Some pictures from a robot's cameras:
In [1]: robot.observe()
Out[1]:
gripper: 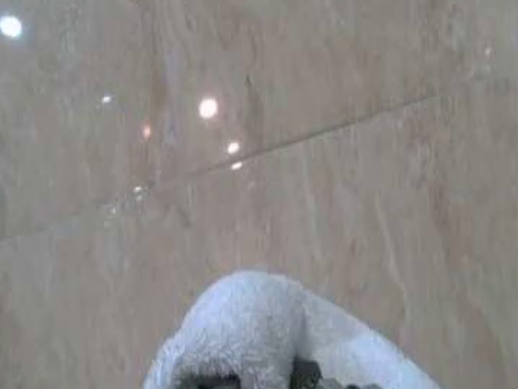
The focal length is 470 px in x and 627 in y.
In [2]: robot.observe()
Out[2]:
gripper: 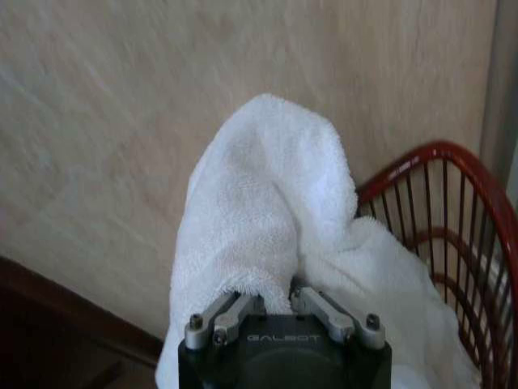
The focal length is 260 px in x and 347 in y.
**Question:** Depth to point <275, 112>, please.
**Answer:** 23.6 centimetres

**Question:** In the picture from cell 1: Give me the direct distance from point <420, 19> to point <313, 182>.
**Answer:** 12.2 centimetres

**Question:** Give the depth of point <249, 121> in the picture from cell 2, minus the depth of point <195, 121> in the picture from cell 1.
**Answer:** -14.1 centimetres

